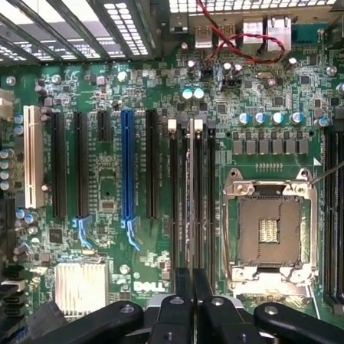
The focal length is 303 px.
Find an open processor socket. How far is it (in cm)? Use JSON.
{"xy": [271, 229], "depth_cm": 24.8}
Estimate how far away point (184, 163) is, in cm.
25.2
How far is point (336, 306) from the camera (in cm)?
23.1
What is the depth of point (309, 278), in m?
0.244
